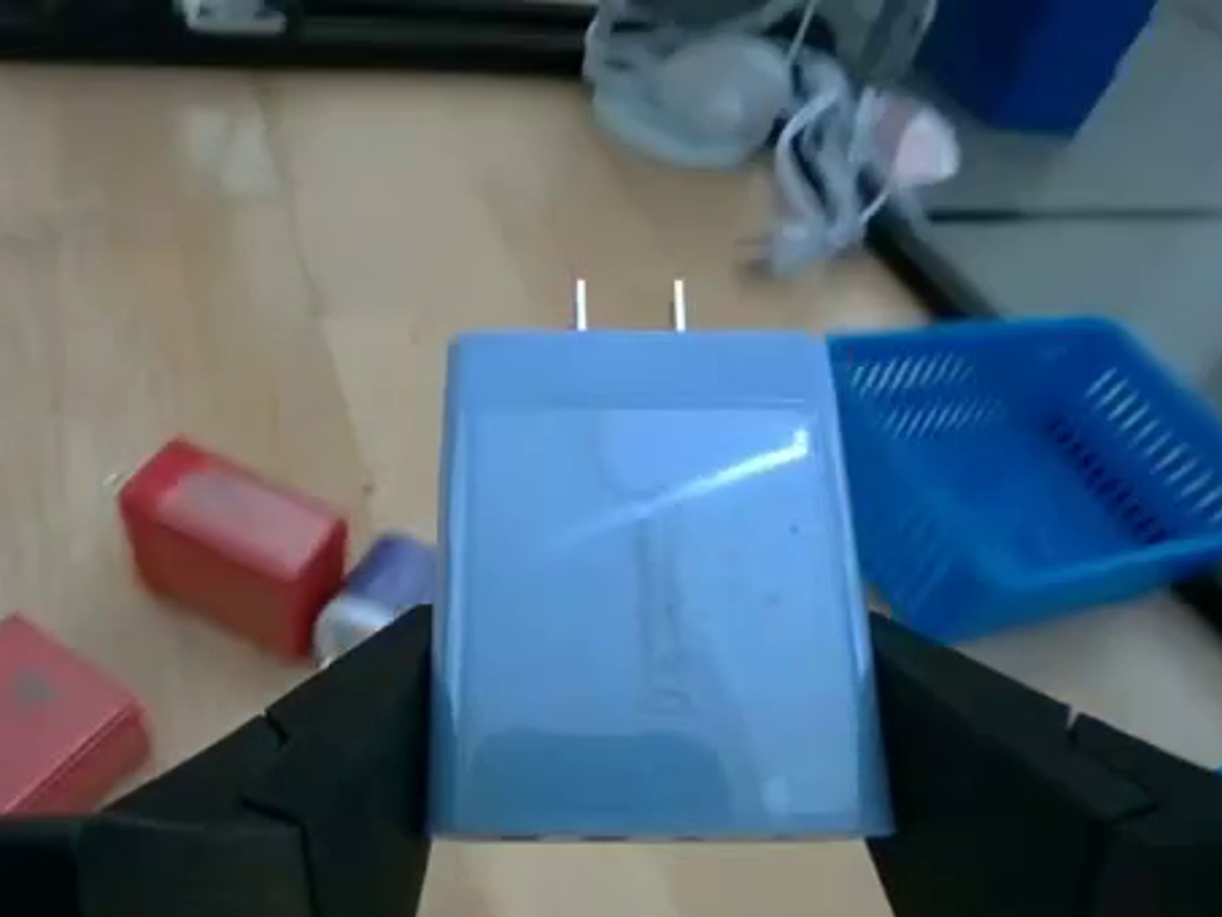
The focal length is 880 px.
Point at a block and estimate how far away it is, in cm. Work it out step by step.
Location: (656, 583)
Endpoints: (659, 333), (659, 837)
Apparent size = 837 - 333 = 504 px
Real size ≈ 5.3 cm
Distance = focal length × real size / apparent size = 880 × 5.3 / 504 = 9.3 cm
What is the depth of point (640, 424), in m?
0.095
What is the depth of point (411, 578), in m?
0.248
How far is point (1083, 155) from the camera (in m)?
2.812
